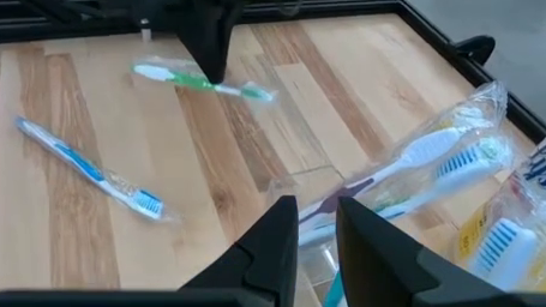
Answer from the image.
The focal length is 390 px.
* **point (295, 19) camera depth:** 0.599 meters.
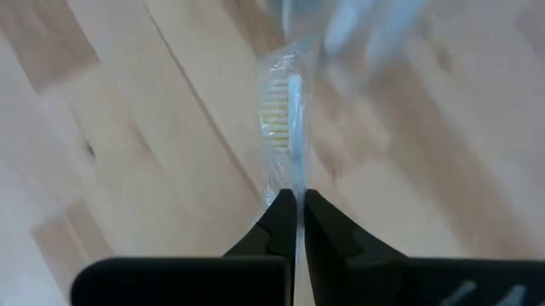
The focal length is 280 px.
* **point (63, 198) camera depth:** 0.171 meters.
